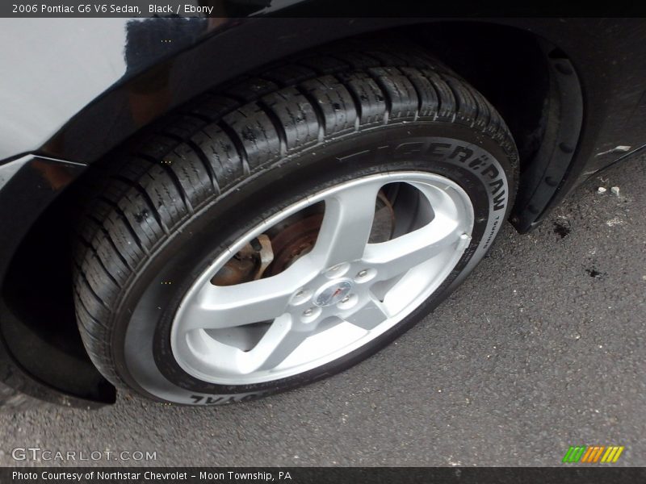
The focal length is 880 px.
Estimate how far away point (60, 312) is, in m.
1.254
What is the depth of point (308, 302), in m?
1.267
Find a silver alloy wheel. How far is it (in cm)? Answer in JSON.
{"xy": [323, 285], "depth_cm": 125.2}
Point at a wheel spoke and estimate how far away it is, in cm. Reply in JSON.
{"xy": [246, 299], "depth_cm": 119.6}
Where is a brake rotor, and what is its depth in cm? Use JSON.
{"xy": [293, 244], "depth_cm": 126.4}
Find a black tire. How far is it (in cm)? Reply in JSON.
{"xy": [262, 178], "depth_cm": 104.9}
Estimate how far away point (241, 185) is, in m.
1.046
